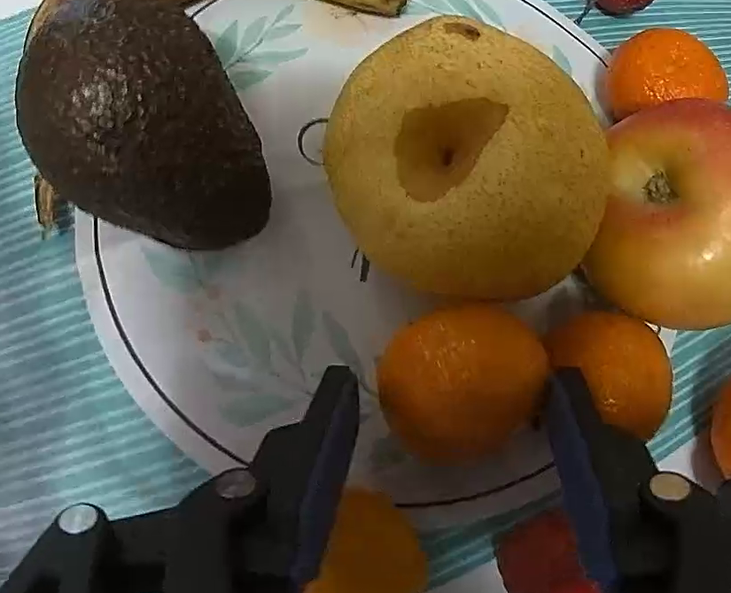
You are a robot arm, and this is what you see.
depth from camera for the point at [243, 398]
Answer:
I'd estimate 0.142 meters.
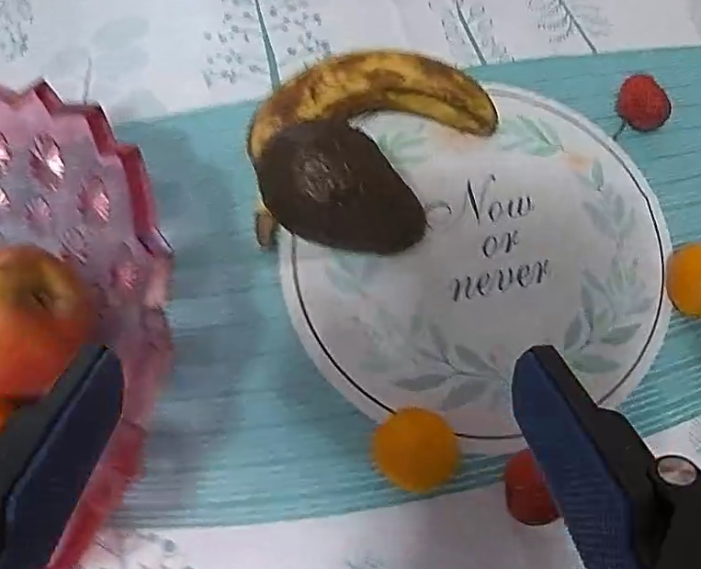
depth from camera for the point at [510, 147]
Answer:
I'd estimate 0.297 meters.
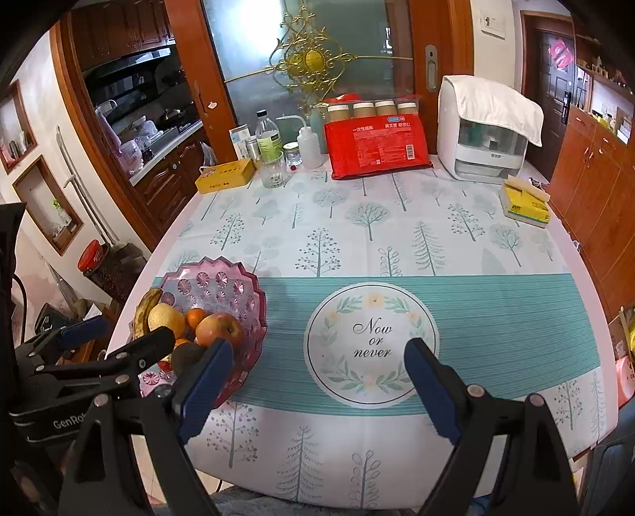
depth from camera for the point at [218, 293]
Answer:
I'd estimate 0.407 meters.
